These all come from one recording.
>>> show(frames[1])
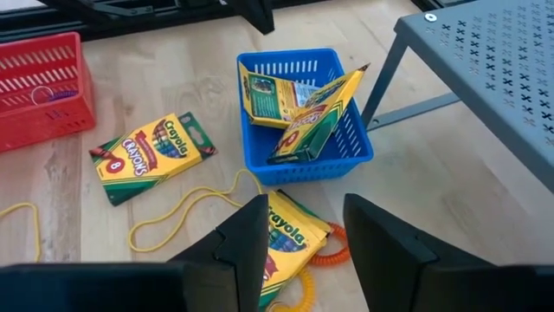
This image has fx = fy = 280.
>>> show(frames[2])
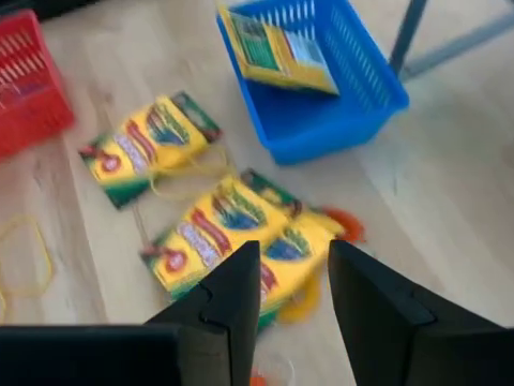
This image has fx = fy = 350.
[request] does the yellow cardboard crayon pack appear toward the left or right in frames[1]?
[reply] left
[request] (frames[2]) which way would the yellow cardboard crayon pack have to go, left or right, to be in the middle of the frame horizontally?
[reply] right
